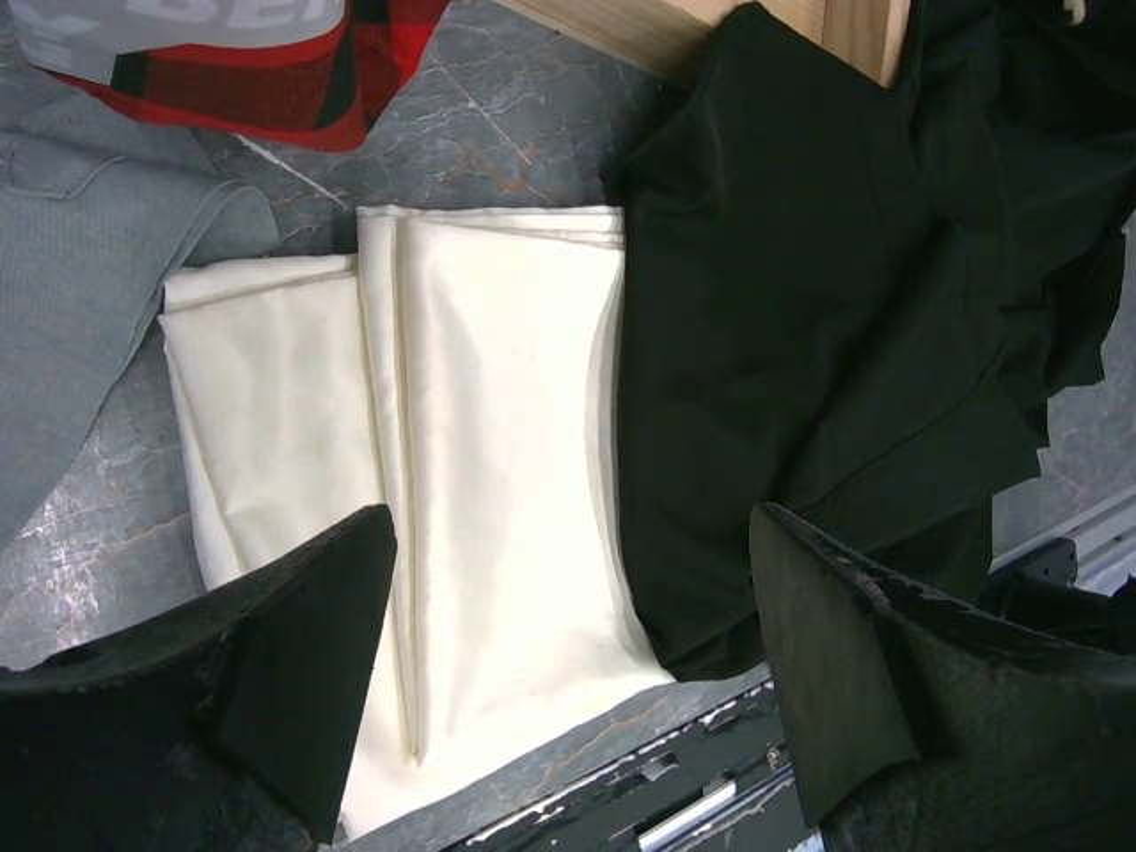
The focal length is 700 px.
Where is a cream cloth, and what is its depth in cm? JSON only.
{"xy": [423, 373], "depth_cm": 27.9}
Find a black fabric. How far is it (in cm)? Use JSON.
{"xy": [874, 274], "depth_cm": 36.8}
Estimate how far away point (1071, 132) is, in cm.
42.5
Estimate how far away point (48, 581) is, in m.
0.240
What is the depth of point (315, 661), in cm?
10.2
